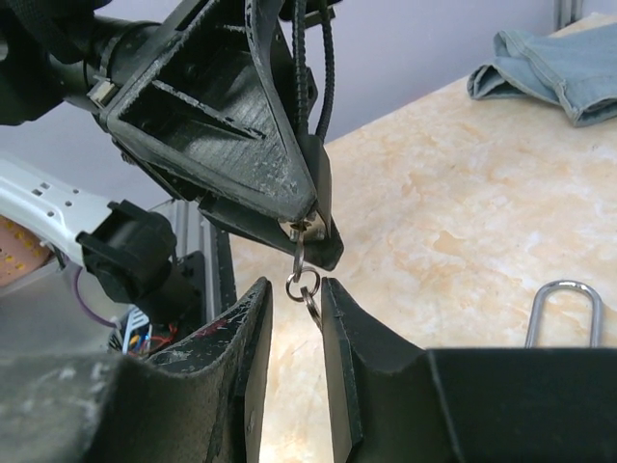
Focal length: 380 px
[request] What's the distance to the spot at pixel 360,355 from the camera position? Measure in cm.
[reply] 7
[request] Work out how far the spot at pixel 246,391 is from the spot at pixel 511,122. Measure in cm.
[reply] 54
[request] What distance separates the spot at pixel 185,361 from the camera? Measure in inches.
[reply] 3
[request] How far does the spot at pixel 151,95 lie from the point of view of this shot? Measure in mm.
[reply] 141
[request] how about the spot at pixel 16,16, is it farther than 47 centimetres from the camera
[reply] no
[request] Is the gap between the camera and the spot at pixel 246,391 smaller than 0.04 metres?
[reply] no
